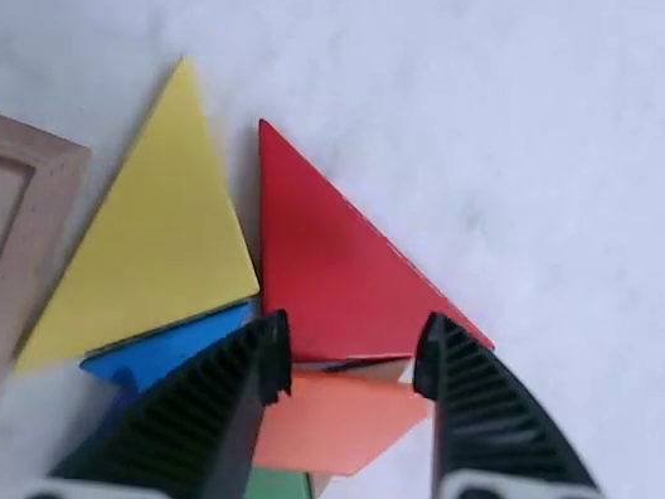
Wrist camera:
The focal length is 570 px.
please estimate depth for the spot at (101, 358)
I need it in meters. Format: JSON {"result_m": 0.151}
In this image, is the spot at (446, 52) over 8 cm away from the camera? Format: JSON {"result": true}
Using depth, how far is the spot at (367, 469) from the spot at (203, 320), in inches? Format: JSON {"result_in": 2.6}
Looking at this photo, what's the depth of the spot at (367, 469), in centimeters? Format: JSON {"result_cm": 17.1}
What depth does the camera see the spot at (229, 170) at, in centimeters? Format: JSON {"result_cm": 16.6}
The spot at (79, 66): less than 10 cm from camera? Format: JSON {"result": false}
